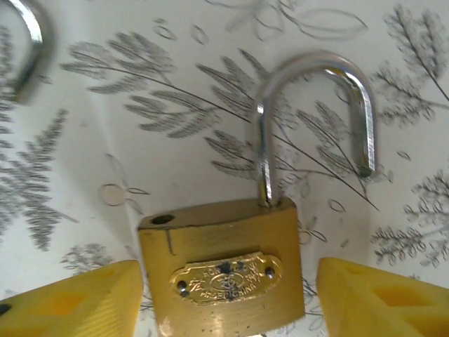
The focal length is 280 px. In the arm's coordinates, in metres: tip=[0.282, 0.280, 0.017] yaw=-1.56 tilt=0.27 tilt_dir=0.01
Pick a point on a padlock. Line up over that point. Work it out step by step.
Padlock: at (222, 260)
Going straight down, the gripper lands at: (230, 272)
Error right in the picture ≈ -0.003 m
Error up in the picture ≈ 0.012 m
Picture right, in the arm's axes = (cos(yaw), sin(yaw)) = (cos(-1.56), sin(-1.56)) = (0.011, -1.000)
Picture up, in the arm's axes = (-sin(yaw), cos(yaw)) = (1.000, 0.011)
Move = error right × picture right + error up × picture up = -0.003 × (0.011, -1.000) + 0.012 × (1.000, 0.011) = (0.012, 0.003) m
Target = tip + move = (0.282, 0.280) + (0.012, 0.003) = (0.294, 0.283) m
Length of the move = √(0.012² + 0.003²) = 0.012 m
Already lined up (within 0.02 m)? 0.012 < 0.02, so yes
